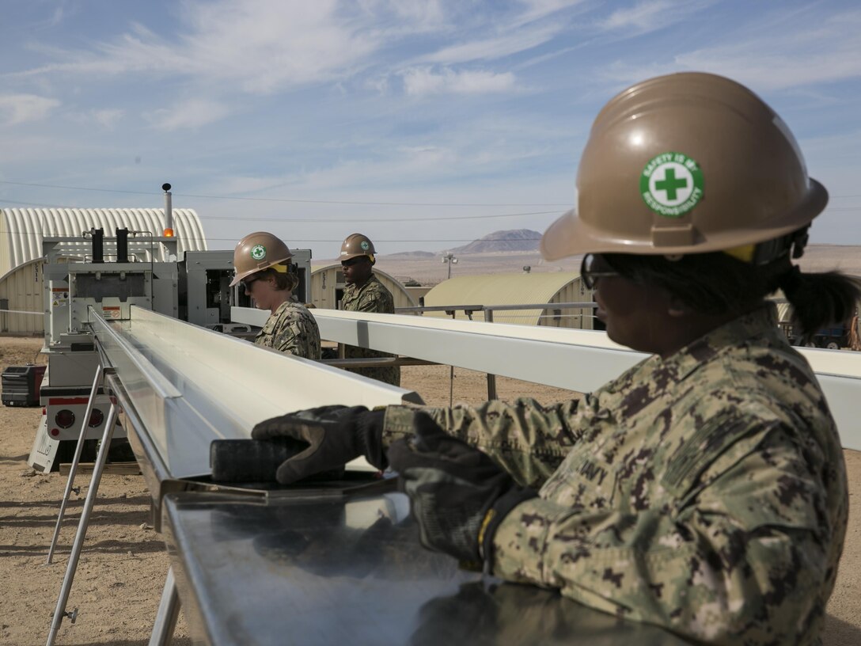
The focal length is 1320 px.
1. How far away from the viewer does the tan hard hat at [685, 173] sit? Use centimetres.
Approximately 144 centimetres.
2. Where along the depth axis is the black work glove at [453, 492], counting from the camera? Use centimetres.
Approximately 137 centimetres.
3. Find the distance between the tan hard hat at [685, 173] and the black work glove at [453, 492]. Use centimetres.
Approximately 43 centimetres.
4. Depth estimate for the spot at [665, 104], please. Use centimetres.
Approximately 146 centimetres.
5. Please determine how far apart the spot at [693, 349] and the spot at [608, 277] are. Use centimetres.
Approximately 13 centimetres.
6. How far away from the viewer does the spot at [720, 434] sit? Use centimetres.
Approximately 131 centimetres.
